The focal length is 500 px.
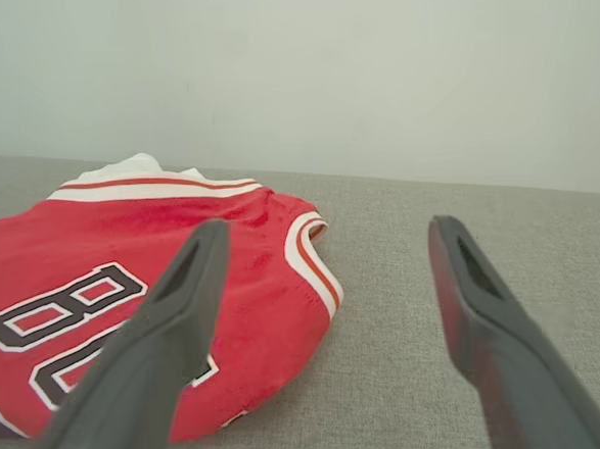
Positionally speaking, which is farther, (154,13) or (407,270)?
(154,13)

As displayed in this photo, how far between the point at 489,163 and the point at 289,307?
1.633 ft

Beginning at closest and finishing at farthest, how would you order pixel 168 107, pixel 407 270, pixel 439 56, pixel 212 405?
pixel 212 405
pixel 407 270
pixel 439 56
pixel 168 107

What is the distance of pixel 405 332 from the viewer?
0.939 ft

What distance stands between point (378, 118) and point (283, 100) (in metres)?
0.124

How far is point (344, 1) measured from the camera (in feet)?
1.890

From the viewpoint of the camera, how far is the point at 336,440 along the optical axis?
230 millimetres

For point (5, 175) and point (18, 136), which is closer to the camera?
point (5, 175)

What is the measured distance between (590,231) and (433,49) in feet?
0.975

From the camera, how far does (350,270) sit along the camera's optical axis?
33.5cm

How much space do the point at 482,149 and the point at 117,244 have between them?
1.675 ft

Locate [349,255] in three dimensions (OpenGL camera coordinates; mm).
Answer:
(35, -22, -351)

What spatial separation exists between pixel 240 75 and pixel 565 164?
0.440 m

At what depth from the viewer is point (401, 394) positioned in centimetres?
25.0

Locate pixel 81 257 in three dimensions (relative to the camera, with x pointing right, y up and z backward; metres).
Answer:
(-0.110, -0.017, -0.262)

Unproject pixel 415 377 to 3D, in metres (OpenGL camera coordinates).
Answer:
(0.061, -0.080, -0.258)

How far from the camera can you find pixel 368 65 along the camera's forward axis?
607mm

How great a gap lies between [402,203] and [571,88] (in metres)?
0.334

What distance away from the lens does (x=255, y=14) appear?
59.3cm

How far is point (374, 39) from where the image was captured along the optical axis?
1.940 ft

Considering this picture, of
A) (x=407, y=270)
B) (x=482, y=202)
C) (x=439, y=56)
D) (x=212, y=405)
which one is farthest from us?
(x=439, y=56)

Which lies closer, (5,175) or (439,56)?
(5,175)

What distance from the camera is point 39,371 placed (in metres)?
0.221
